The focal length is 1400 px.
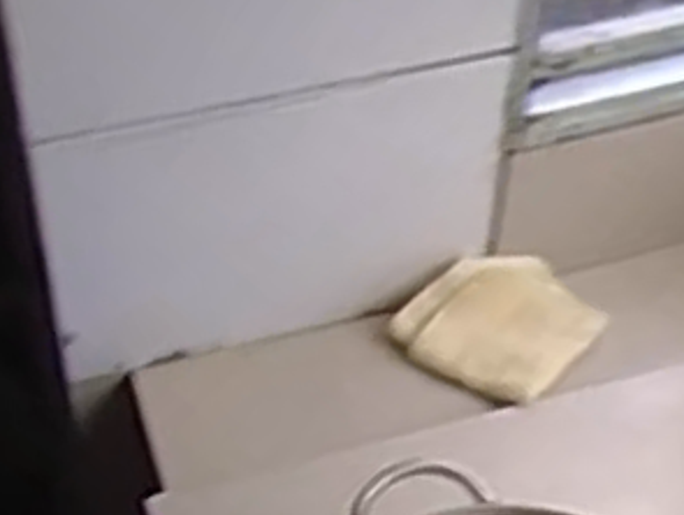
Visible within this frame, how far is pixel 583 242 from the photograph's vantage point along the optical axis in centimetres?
95.9

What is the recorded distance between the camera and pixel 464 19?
2.696ft

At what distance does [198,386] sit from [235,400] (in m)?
0.03

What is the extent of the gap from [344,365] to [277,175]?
14.2 centimetres

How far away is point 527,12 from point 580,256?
0.22m

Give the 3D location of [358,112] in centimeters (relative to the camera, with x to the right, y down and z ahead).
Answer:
(0.9, -8.3, 80.4)

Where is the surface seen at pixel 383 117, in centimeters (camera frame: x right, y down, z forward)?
(2.4, -8.1, 81.5)

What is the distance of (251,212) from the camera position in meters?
0.82

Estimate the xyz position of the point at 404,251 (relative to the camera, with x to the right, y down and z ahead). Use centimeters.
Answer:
(3.9, -0.4, 88.8)

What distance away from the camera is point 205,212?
2.662ft

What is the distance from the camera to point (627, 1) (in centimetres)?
90.0

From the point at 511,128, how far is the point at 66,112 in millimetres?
262

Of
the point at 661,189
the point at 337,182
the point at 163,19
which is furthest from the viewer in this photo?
the point at 661,189

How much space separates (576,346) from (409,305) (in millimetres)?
108

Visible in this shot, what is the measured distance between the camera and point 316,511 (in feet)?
2.57

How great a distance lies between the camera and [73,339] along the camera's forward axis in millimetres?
847

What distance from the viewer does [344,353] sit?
891 mm

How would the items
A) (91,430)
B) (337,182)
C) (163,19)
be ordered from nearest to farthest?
(163,19) → (337,182) → (91,430)

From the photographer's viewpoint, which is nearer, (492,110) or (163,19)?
(163,19)

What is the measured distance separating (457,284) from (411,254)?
0.130 ft

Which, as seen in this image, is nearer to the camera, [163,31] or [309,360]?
[163,31]

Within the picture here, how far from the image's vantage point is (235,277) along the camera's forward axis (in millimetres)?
856
